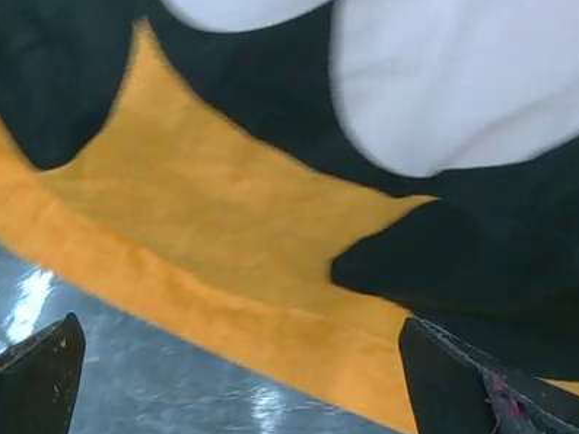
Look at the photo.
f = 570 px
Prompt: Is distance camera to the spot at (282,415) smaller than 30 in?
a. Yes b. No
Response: a. Yes

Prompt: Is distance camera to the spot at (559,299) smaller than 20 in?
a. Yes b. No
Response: a. Yes

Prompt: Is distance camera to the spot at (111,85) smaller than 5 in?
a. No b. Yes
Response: a. No

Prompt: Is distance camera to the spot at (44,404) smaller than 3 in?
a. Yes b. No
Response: b. No

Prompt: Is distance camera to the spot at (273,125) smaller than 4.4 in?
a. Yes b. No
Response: b. No

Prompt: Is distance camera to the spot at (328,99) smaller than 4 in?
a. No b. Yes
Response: a. No

